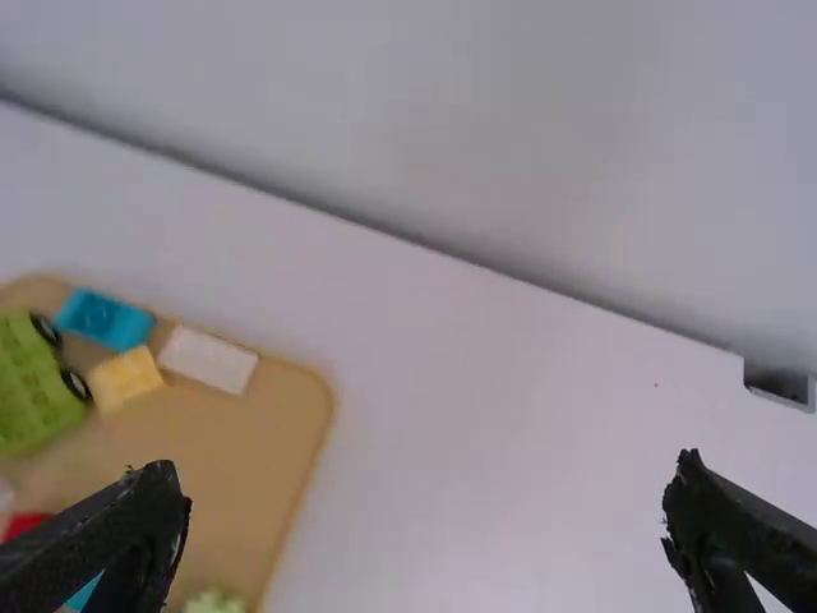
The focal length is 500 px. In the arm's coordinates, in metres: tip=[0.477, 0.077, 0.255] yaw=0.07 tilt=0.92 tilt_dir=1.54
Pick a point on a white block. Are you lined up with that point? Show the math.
White block: at (207, 359)
Spot straight below the gripper: (371, 539)
Offset right in the picture ~ -0.124 m
Offset up in the picture ~ 0.119 m
Picture right, in the arm's axes = (cos(yaw), sin(yaw)) = (cos(0.07), sin(0.07)) = (0.998, 0.070)
Picture up, in the arm's axes = (-sin(yaw), cos(yaw)) = (-0.070, 0.998)
Move = offset right * picture right + offset up * picture up = -0.124 * (0.998, 0.070) + 0.119 * (-0.070, 0.998) = (-0.132, 0.110) m
Target = tip + move = (0.477, 0.077) + (-0.132, 0.110) = (0.345, 0.187) m
Distance to move = sqrt((-0.132)**2 + 0.110**2) = 0.172 m
Lined up (within 0.02 m)? 0.172 >= 0.02, so no
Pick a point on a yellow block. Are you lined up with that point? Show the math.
Yellow block: at (125, 378)
Spot straight below the gripper: (371, 539)
Offset right in the picture ~ -0.173 m
Offset up in the picture ~ 0.099 m
Picture right, in the arm's axes = (cos(yaw), sin(yaw)) = (cos(0.07), sin(0.07)) = (0.998, 0.070)
Picture up, in the arm's axes = (-sin(yaw), cos(yaw)) = (-0.070, 0.998)
Move = offset right * picture right + offset up * picture up = -0.173 * (0.998, 0.070) + 0.099 * (-0.070, 0.998) = (-0.180, 0.087) m
Target = tip + move = (0.477, 0.077) + (-0.180, 0.087) = (0.297, 0.164) m
Distance to move = sqrt((-0.180)**2 + 0.087**2) = 0.200 m
Lined up (within 0.02 m)? 0.200 >= 0.02, so no
